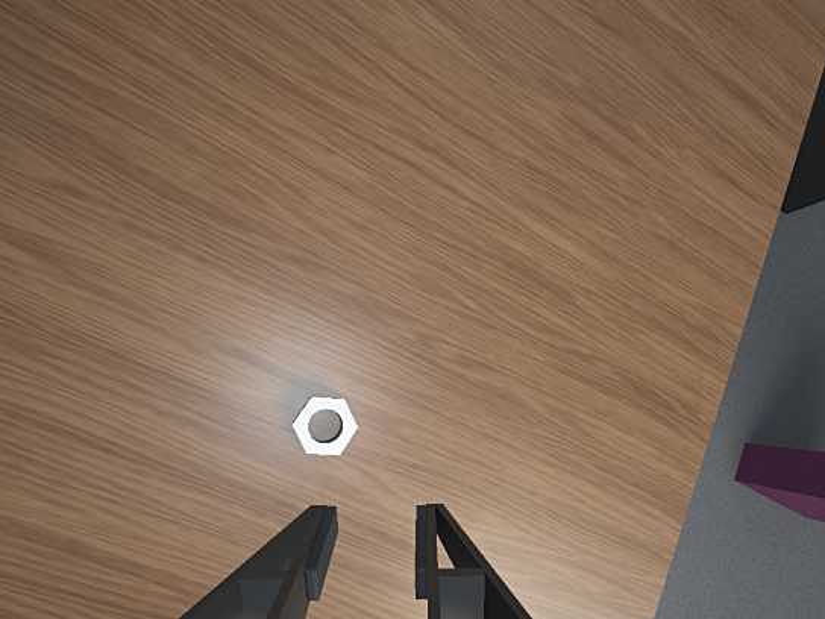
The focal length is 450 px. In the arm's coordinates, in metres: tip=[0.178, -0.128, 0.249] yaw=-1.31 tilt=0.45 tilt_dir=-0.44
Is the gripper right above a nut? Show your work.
Nut: pixel (338, 439)
Spot straight below the gripper: (318, 431)
Offset right in the picture ≈ 0.011 m
Offset up in the picture ≈ -0.003 m
Picture right, in the arm's axes = (cos(yaw), sin(yaw)) = (cos(-1.31), sin(-1.31)) = (0.258, -0.966)
Picture up, in the arm's axes = (-sin(yaw), cos(yaw)) = (0.966, 0.258)
Move = offset right × picture right + offset up × picture up = 0.011 × (0.258, -0.966) + (-0.003) × (0.966, 0.258) = (0.000, -0.011) m
Goal = tip + move = (0.178, -0.128) + (0.000, -0.011) = (0.178, -0.139) m
Distance to move = √(0.000² + (-0.011)²) = 0.011 m
Lined up (within 0.02 m)? 0.011 < 0.02, so yes
